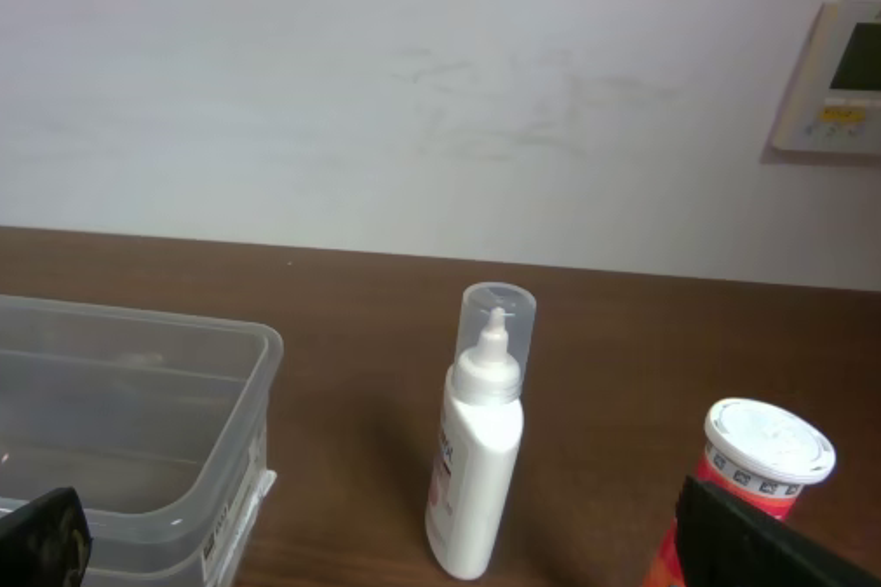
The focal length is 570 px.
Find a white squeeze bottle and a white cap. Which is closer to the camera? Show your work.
White squeeze bottle: pixel (477, 434), depth ≈ 23.4 cm
White cap: pixel (770, 439), depth ≈ 17.1 cm
Comparison: 17.1 < 23.4
Closer: white cap
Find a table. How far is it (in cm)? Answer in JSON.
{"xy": [408, 584], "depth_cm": 27.4}
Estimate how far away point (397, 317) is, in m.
0.507
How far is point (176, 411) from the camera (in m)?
0.316
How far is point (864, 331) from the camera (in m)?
0.524
